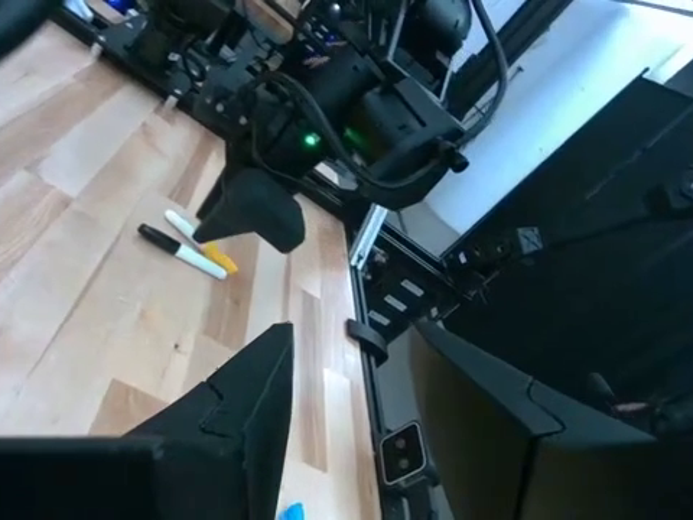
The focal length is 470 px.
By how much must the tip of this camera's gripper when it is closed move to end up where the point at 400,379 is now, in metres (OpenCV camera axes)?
(0.058, 0.114, 0.423)

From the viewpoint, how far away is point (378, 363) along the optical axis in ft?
1.747

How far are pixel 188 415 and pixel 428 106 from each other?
299 millimetres

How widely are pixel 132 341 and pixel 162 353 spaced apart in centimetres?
2.3

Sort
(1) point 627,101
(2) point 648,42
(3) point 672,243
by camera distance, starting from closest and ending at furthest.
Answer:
(3) point 672,243 → (1) point 627,101 → (2) point 648,42

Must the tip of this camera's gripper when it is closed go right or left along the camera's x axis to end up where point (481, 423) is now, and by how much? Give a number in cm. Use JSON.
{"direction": "right", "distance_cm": 1.9}

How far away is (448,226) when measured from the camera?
3864mm

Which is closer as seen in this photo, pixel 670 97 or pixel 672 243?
pixel 672 243

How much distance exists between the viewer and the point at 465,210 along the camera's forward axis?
379.2 cm

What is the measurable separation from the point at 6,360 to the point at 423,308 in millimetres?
679

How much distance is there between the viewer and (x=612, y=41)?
3.606m

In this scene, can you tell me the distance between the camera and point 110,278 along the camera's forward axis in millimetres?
343

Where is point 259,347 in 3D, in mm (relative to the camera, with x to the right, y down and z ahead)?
(-17, 17, 88)

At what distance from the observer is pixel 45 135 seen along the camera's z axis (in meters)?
0.402

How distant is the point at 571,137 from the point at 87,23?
9.361 ft

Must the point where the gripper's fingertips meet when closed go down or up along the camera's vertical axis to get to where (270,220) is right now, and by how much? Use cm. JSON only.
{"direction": "up", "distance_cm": 4.8}

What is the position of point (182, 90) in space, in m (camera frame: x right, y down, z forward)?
(-0.219, -0.227, 0.611)

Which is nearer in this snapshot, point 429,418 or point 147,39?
point 429,418

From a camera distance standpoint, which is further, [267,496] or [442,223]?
[442,223]

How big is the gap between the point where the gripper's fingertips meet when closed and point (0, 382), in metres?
0.236

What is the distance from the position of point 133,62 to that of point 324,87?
370mm

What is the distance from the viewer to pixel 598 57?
366.9 cm

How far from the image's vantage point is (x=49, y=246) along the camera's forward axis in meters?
0.323

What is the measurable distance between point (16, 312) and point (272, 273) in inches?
10.35

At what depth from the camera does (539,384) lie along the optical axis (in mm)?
76

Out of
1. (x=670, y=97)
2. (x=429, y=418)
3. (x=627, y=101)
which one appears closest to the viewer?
(x=429, y=418)

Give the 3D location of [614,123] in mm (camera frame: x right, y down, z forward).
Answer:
(1452, -742, 2638)
